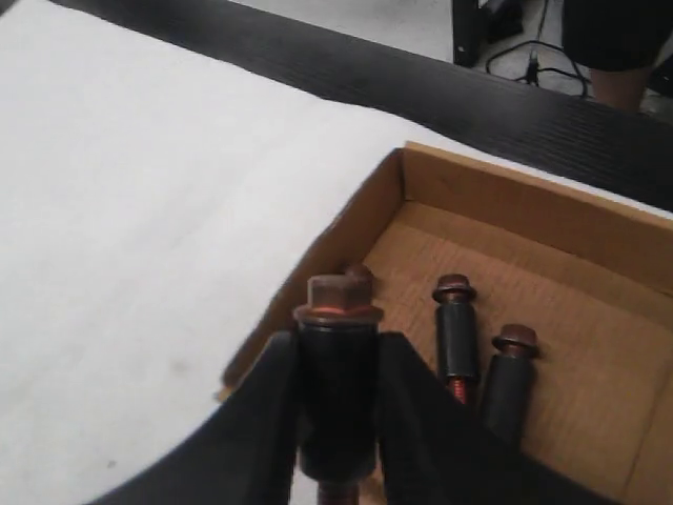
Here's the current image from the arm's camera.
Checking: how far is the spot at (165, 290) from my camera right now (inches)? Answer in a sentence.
The spot at (165, 290) lies at roughly 10.6 inches from the camera.

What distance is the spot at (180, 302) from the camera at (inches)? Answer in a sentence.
In camera coordinates, the spot at (180, 302) has a depth of 10.3 inches.

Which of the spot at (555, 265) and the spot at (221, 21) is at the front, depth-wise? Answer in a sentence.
Between the spot at (555, 265) and the spot at (221, 21), the one that comes first in depth is the spot at (555, 265).

